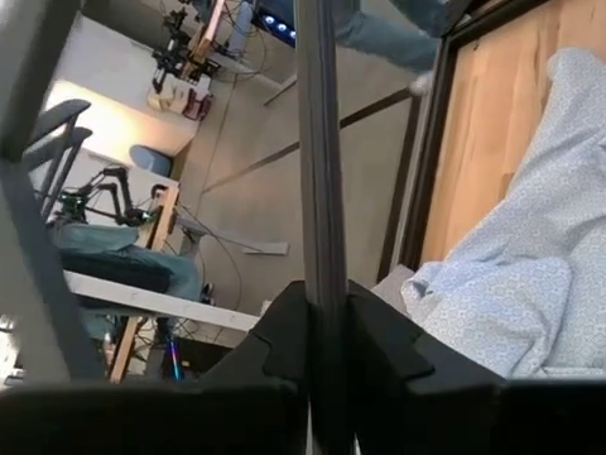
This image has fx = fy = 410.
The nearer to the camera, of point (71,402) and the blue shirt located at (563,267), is point (71,402).
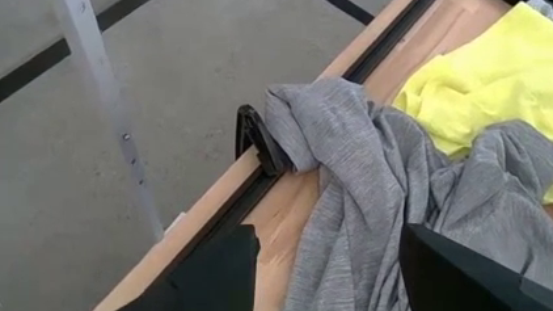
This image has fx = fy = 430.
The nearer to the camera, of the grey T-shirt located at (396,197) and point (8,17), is the grey T-shirt located at (396,197).
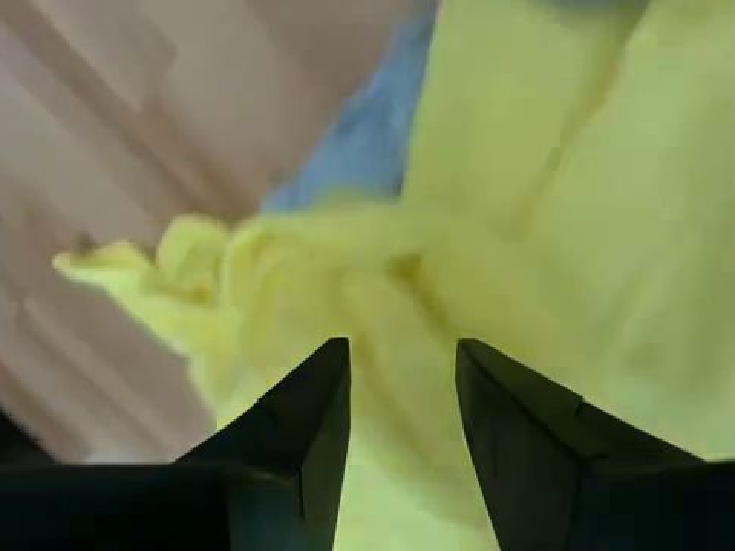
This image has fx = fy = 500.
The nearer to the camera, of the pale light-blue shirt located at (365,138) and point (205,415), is the pale light-blue shirt located at (365,138).
